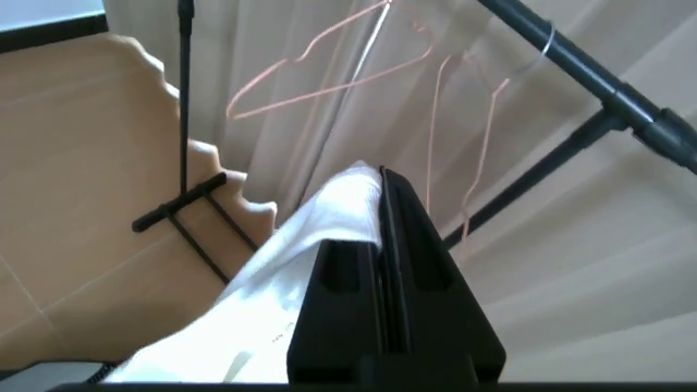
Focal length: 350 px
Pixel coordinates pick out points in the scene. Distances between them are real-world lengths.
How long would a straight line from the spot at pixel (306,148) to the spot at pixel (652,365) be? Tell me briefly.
Somewhere around 0.96 meters.
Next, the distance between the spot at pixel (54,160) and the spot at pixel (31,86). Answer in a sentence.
It comes to 0.40 meters.
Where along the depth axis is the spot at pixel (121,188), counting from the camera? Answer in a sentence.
It's roughly 1.35 meters from the lens.
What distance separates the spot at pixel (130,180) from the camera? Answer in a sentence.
It's about 1.38 meters away.
